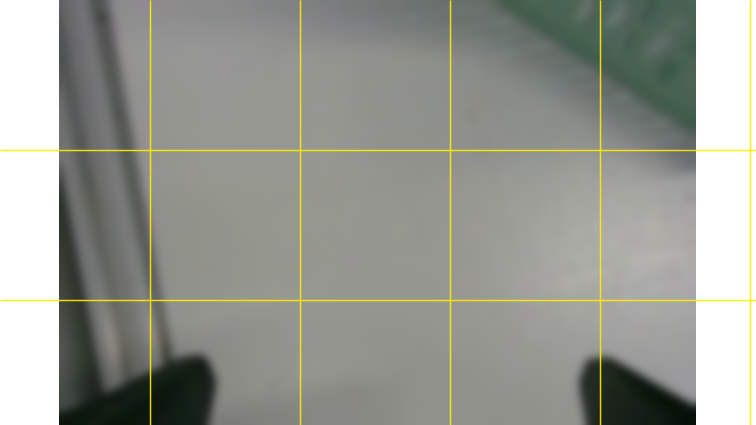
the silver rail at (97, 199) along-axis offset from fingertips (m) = 0.168
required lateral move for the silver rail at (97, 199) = left
